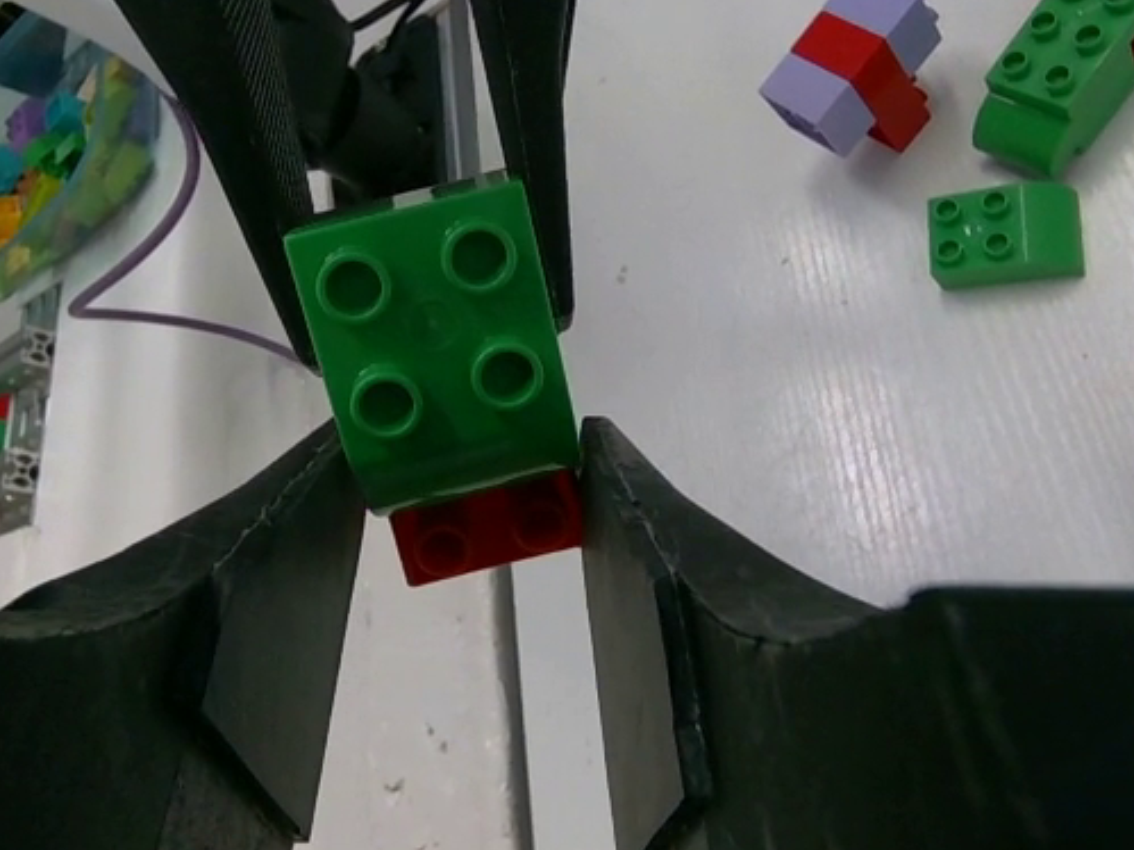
Q: What's the actual width across the green brick @ 435,355? Round it. Write numbers in words.
A: three centimetres
Q: At what distance from the camera does the green brick @ 435,355 appear? Round it. Write numbers in words.
A: twelve centimetres
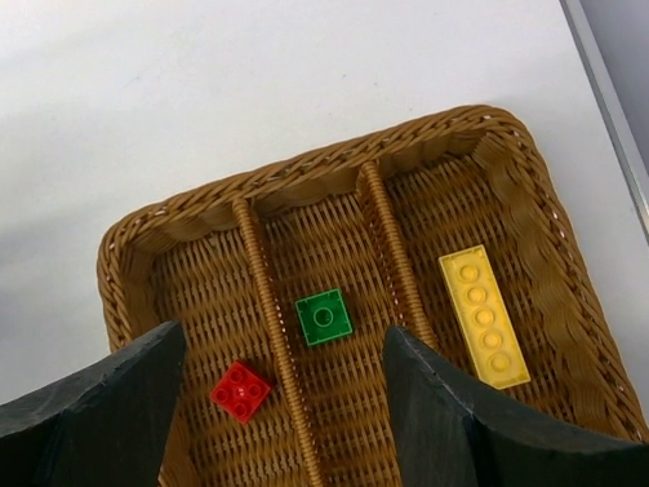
Q: What's the actual width across the red brick @ 241,390? Round it. Write numbers in words.
A: three centimetres
Q: At what distance from the camera does the red brick @ 241,390 appear? Round it. Write numbers in words.
A: thirty-four centimetres
